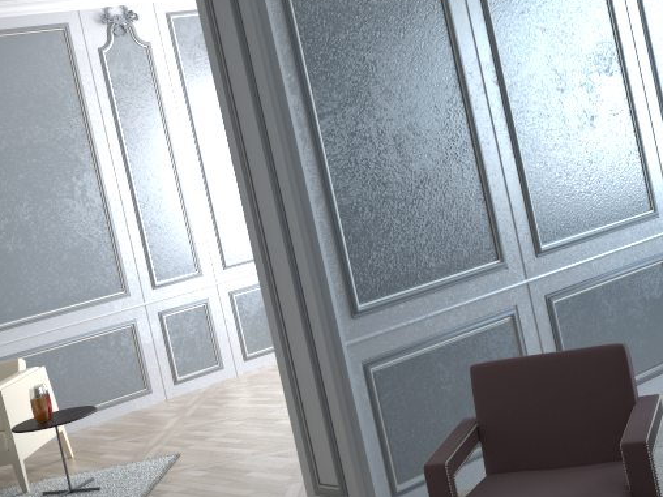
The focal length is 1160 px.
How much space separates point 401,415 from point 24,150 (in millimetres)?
3957

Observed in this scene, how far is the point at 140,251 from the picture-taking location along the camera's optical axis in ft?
25.3

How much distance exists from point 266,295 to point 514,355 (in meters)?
1.05

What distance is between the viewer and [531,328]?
4.65 metres

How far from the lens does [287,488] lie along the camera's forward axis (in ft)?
16.0

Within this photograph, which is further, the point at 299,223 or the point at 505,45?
the point at 505,45

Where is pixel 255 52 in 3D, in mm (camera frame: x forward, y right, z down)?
(3965, -264, -675)

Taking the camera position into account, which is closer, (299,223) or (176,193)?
(299,223)

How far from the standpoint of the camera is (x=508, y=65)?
470 centimetres

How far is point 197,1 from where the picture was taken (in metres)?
4.16

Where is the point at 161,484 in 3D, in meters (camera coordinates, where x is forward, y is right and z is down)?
(5.43, -0.80, 1.11)

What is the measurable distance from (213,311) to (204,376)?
17.9 inches

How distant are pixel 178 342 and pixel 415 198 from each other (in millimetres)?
3855

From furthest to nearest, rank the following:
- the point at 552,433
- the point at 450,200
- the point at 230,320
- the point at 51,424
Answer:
the point at 230,320, the point at 51,424, the point at 450,200, the point at 552,433

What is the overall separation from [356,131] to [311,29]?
0.40 metres

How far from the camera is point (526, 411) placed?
10.8 ft

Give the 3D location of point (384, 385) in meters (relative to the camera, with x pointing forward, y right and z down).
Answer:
(4.14, 0.19, 0.49)

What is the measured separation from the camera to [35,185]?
7.27 meters

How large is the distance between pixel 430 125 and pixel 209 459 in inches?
87.9

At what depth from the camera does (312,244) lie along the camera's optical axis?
401 centimetres

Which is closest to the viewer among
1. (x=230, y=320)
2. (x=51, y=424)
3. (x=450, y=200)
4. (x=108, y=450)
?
(x=450, y=200)

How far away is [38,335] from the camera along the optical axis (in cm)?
720

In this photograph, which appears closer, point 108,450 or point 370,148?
point 370,148
